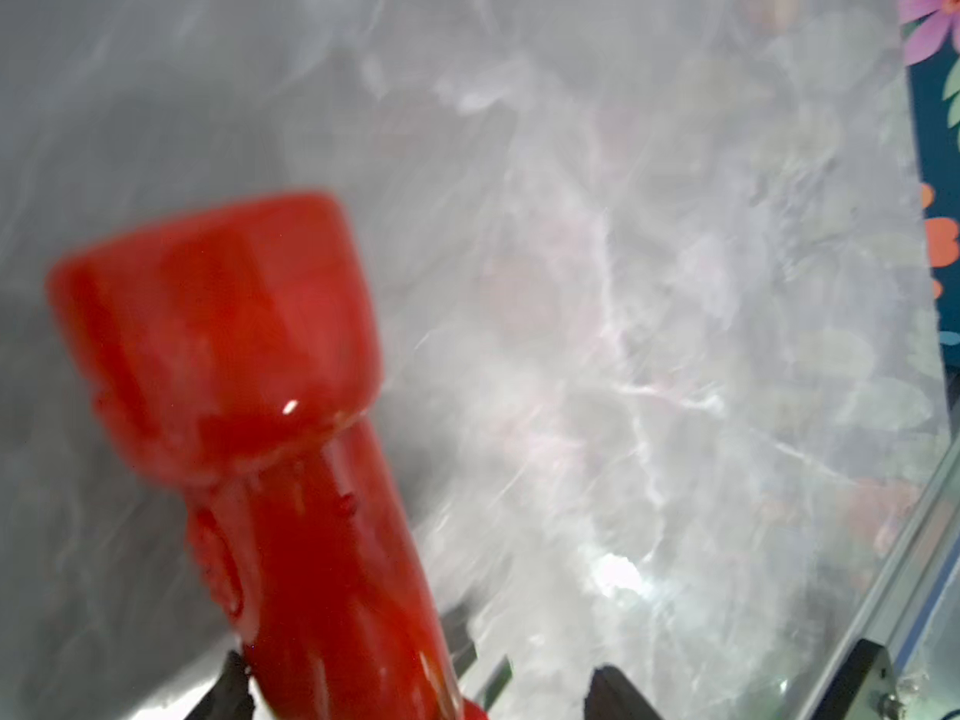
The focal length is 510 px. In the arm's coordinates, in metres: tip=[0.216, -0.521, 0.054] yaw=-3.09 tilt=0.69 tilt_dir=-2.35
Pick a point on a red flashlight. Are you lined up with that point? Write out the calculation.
Red flashlight: pixel (309, 581)
Spot straight below the gripper: (431, 691)
Error right in the picture ≈ -0.024 m
Error up in the picture ≈ 0.024 m
Picture right, in the arm's axes = (cos(yaw), sin(yaw)) = (cos(-3.09), sin(-3.09)) = (-0.999, -0.052)
Picture up, in the arm's axes = (-sin(yaw), cos(yaw)) = (0.052, -0.999)
Move = error right × picture right + error up × picture up = -0.024 × (-0.999, -0.052) + 0.024 × (0.052, -0.999) = (0.025, -0.023) m
New position = tip + move = (0.216, -0.521) + (0.025, -0.023) = (0.241, -0.544) m
Distance to move = √(0.025² + (-0.023)²) = 0.034 m
Lined up (within 0.02 m)? 0.034 ≥ 0.02, so no
